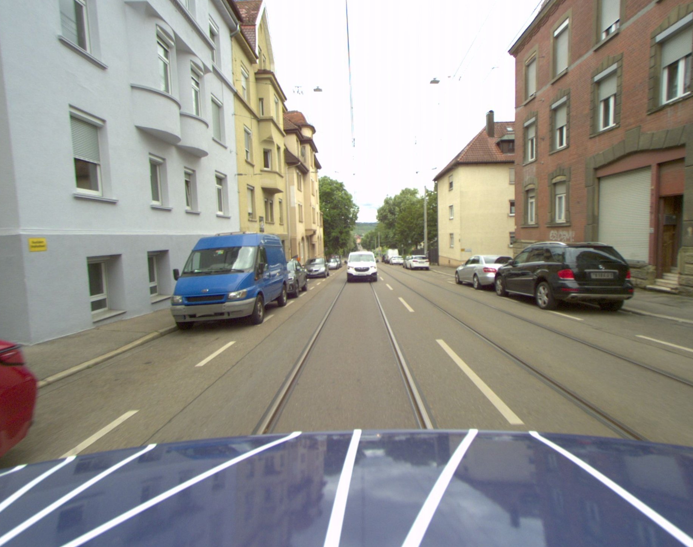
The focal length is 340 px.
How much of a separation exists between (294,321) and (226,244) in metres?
2.67

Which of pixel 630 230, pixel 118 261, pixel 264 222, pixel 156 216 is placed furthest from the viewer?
pixel 264 222

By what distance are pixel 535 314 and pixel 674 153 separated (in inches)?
243

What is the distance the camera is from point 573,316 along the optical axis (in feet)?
27.9

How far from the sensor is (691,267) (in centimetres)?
880

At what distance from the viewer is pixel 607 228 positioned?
40.1ft

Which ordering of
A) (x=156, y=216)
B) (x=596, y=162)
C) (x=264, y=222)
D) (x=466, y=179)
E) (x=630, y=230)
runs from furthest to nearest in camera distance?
1. (x=466, y=179)
2. (x=264, y=222)
3. (x=596, y=162)
4. (x=630, y=230)
5. (x=156, y=216)

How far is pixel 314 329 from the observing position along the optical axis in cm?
806

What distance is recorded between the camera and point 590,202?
41.4 ft

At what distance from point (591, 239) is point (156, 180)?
15566 millimetres

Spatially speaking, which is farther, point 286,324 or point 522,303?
point 522,303

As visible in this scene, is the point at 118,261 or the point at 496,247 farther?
the point at 496,247

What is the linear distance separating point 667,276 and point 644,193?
2.69m

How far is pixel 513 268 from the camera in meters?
10.7

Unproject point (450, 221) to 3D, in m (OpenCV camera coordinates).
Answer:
(10.27, -5.09, 33.11)

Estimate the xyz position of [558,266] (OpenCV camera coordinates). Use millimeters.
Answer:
(5221, -180, 8241)

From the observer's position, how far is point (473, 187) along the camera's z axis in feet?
96.2

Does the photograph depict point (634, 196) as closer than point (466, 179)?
Yes

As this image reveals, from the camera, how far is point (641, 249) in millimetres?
10704

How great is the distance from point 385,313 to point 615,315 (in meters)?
5.82

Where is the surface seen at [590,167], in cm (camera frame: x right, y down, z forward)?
(927, -405, 1254)

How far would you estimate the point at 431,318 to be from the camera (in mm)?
8775

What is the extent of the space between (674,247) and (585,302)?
5028mm
